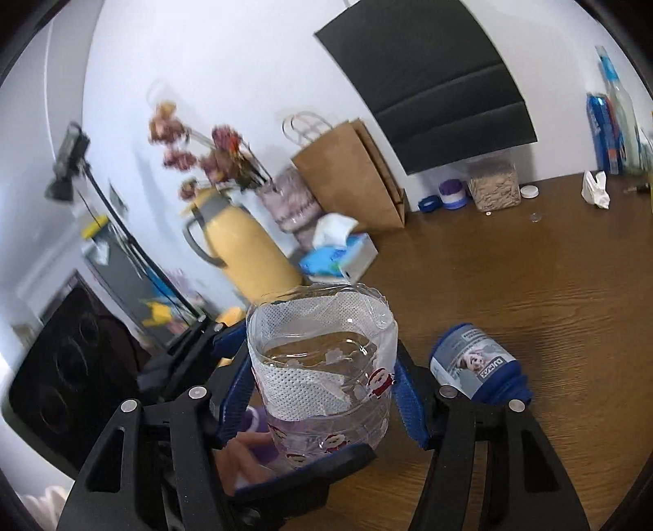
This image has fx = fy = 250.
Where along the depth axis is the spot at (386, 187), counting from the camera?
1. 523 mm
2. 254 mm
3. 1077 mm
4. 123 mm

1

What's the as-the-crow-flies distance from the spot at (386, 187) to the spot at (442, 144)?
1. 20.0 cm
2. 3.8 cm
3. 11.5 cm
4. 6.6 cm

1

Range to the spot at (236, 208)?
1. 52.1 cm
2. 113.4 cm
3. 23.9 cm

1

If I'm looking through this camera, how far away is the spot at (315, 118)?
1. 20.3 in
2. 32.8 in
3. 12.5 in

1

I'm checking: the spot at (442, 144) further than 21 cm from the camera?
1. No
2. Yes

2

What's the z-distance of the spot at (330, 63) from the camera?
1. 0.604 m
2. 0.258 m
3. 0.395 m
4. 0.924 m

3

